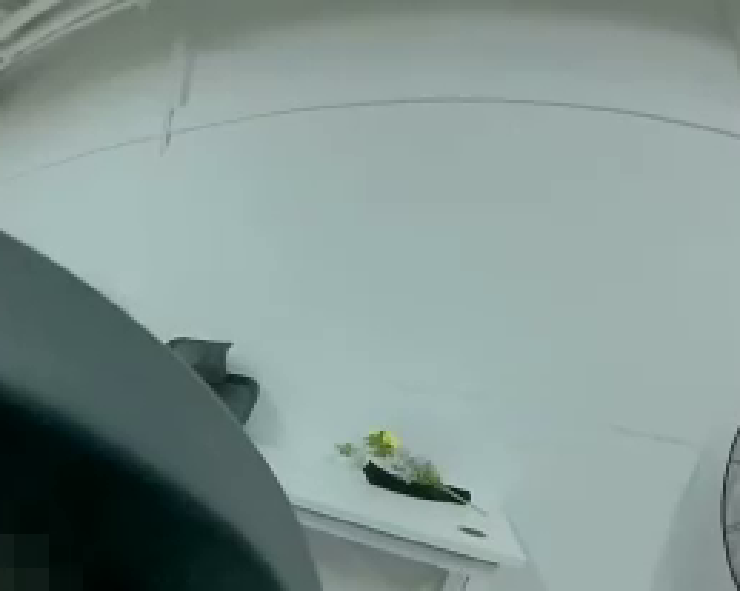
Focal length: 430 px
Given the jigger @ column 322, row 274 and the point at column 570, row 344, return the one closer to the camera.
No jigger in view, so I can't say.
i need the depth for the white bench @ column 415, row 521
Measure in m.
1.07 meters.
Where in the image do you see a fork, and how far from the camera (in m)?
I can't answer that: there isn't a fork in the photo.
